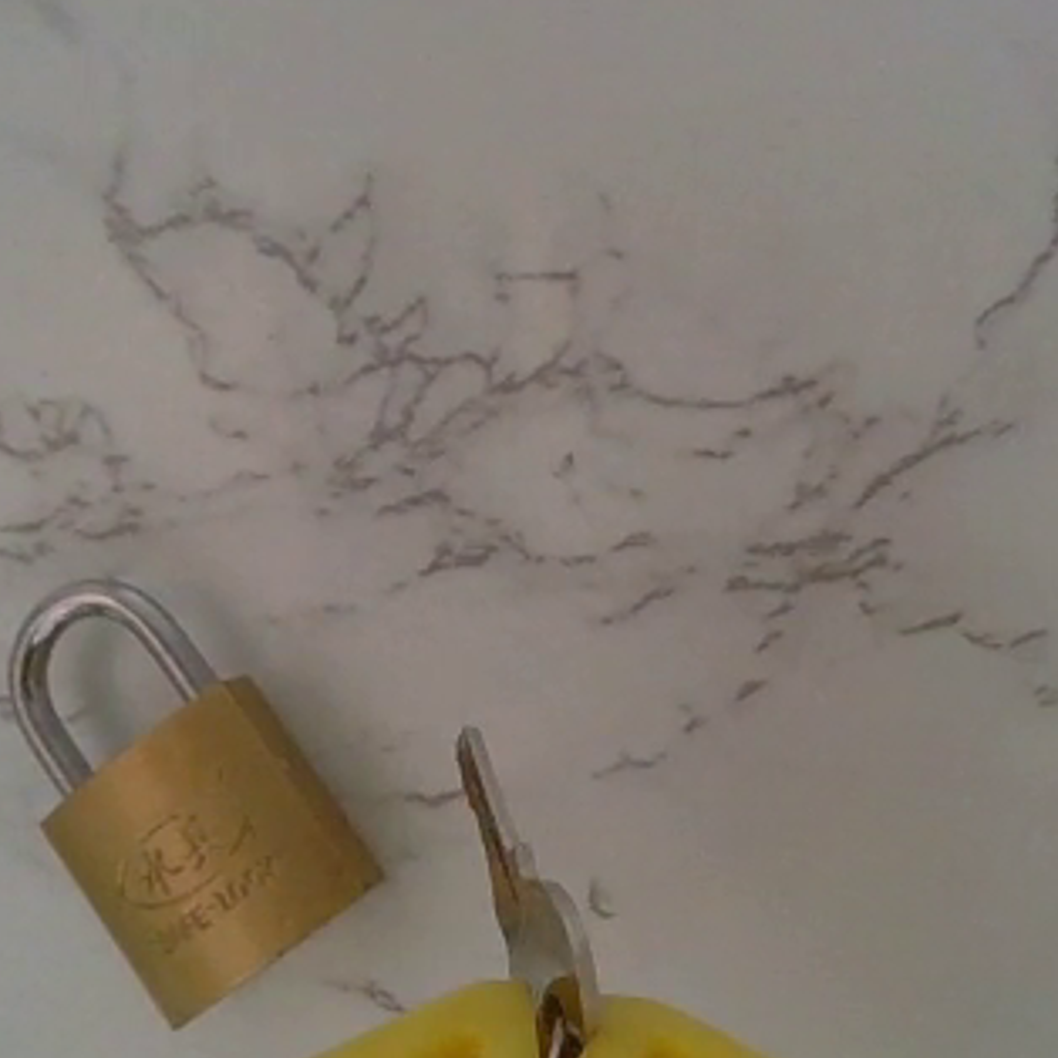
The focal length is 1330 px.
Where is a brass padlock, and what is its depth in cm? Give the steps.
Location: (207, 840)
Edges: (44, 600), (278, 951)
Apparent size = √((278 - 44)² + (951 - 600)²) = 422 px
Physical size ≈ 4.2 cm
Depth = focal length × physical size / apparent size = 1330 × 4.2 / 422 = 13.2 cm
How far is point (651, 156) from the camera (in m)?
0.124
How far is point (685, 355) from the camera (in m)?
0.123
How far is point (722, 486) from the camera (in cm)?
12.2
